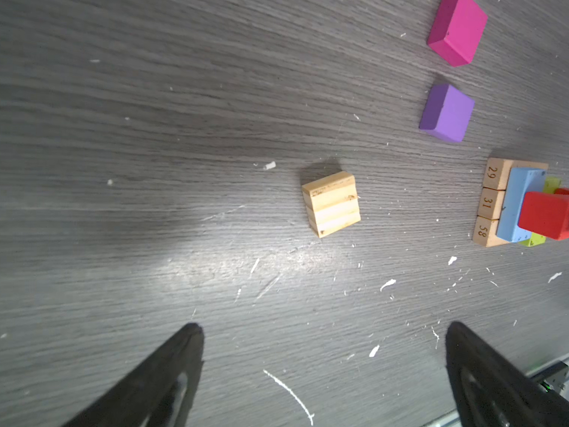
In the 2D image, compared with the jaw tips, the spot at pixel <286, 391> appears lower.
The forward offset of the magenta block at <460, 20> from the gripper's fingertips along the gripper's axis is 0.125m.
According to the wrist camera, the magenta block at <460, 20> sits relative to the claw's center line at 0.109m up.
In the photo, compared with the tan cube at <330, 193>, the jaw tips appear lower.
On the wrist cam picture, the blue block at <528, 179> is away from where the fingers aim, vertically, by 0.005m up.
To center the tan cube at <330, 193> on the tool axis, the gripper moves 0.007m right and 0.023m up.
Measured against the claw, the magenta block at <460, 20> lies right.
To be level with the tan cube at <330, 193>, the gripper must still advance 0.070m.
